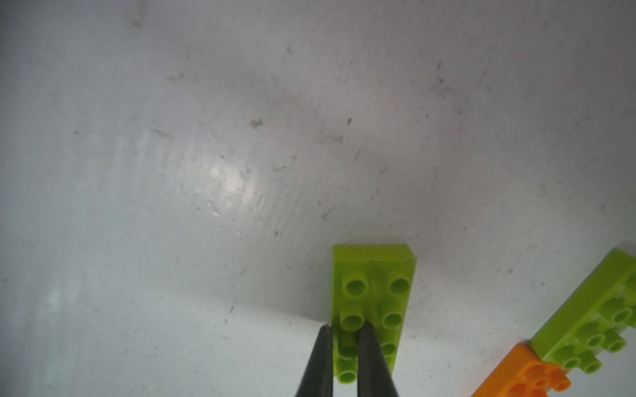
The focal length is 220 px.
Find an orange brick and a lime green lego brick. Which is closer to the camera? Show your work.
Orange brick: pixel (524, 376), depth ≈ 12.7 cm
Lime green lego brick: pixel (374, 270), depth ≈ 8.2 cm
Depths: 8.2 < 12.7
Answer: lime green lego brick
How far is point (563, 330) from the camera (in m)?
0.115
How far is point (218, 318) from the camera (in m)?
0.095
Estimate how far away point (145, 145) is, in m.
0.065
